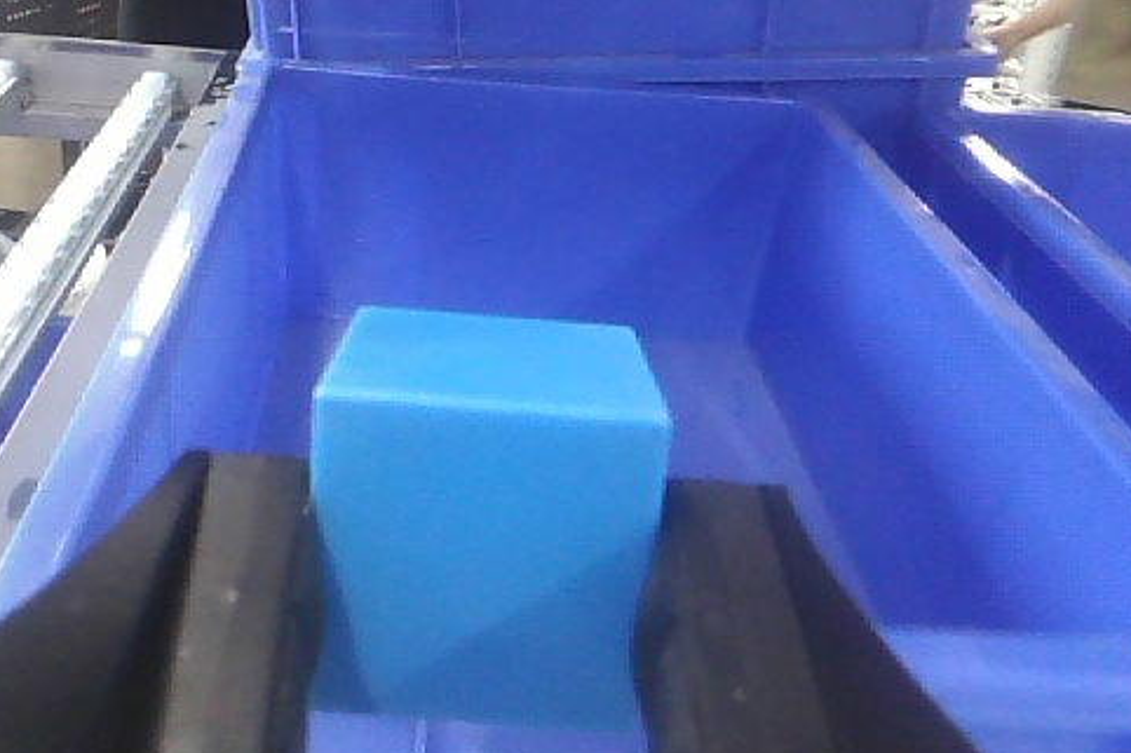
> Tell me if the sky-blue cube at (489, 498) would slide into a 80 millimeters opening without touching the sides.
yes
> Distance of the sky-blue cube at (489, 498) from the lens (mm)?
about 111 millimeters
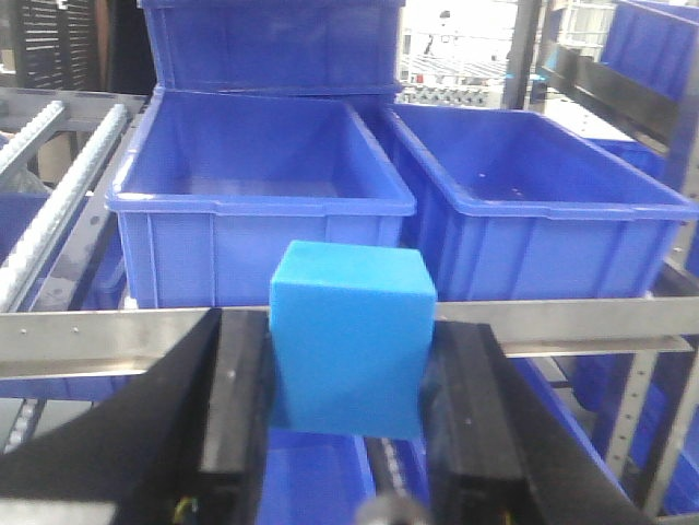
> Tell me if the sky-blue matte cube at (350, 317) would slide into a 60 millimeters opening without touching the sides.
yes
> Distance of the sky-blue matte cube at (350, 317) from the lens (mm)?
about 105 millimeters
